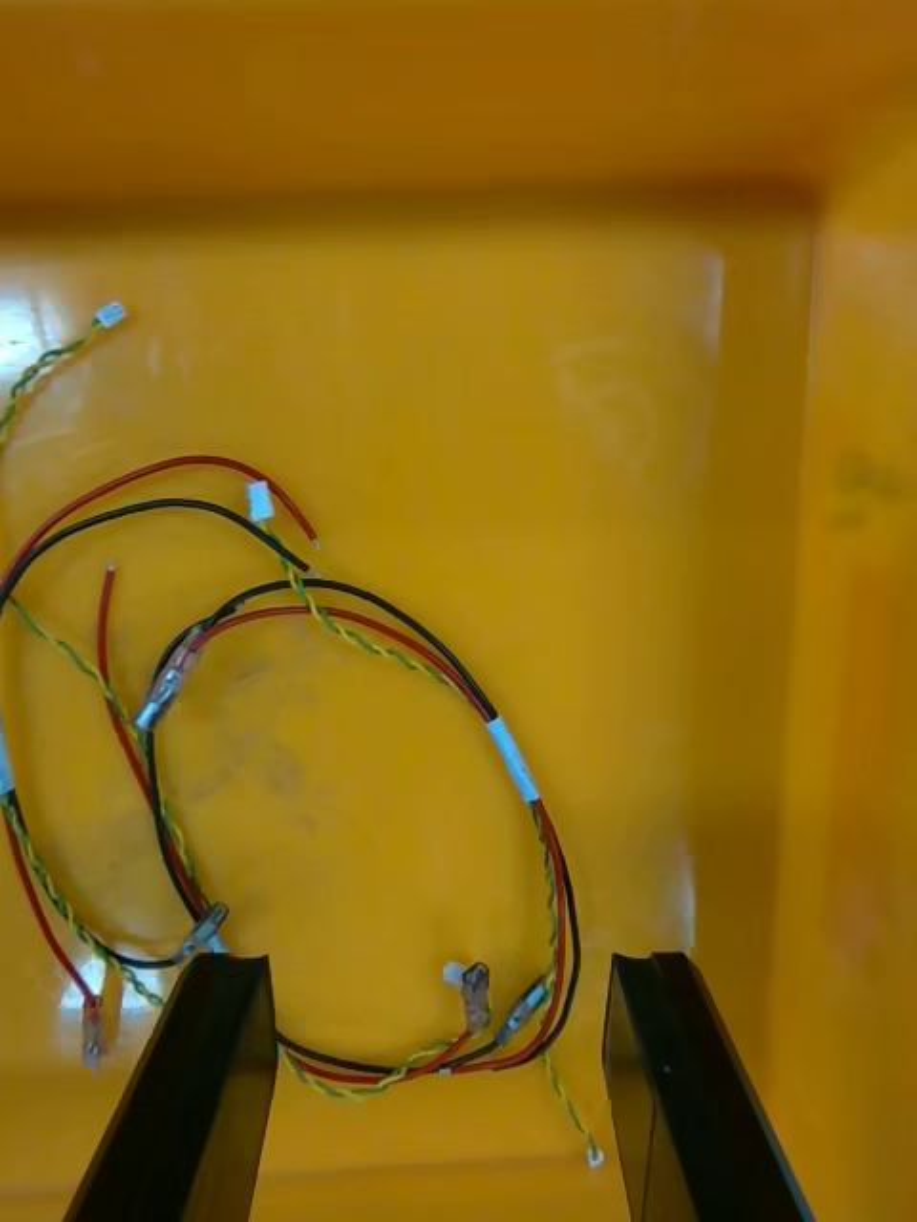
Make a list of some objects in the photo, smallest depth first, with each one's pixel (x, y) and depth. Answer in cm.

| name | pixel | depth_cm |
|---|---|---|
| yellow plastic bin | [574, 337] | 17.4 |
| red and black wire harness | [386, 619] | 18.6 |

